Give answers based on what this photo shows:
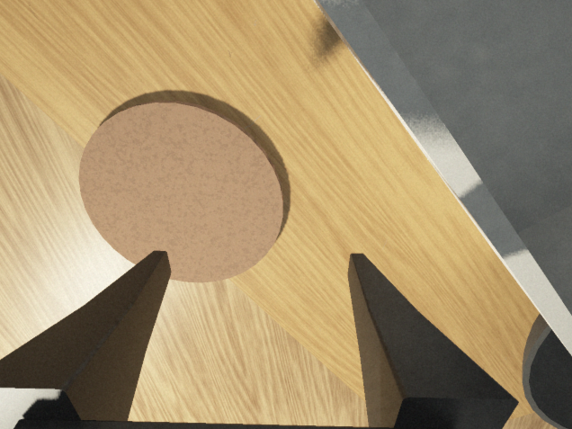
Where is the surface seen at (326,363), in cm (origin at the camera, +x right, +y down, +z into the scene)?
(2.7, 9.9, 23.9)

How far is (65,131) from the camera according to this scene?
0.163 metres

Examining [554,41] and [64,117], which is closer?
[554,41]

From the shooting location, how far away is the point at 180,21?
0.137 metres

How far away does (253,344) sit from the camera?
0.766ft

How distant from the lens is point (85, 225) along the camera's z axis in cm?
19.0

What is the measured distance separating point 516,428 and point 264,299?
0.716 feet

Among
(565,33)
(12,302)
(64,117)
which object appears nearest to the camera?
(565,33)

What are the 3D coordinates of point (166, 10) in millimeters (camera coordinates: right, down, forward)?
(-45, -78, 135)

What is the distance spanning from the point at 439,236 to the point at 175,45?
15.0cm

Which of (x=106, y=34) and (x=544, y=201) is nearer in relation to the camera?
(x=106, y=34)

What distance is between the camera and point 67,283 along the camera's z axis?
0.698 feet

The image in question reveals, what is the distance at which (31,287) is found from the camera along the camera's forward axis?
0.216m

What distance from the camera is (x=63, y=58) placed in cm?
14.6

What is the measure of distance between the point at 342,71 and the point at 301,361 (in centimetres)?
18.4

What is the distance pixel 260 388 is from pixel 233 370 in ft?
0.087

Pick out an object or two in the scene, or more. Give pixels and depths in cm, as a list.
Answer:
- coaster (182, 190): 17.1 cm

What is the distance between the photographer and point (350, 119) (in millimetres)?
154
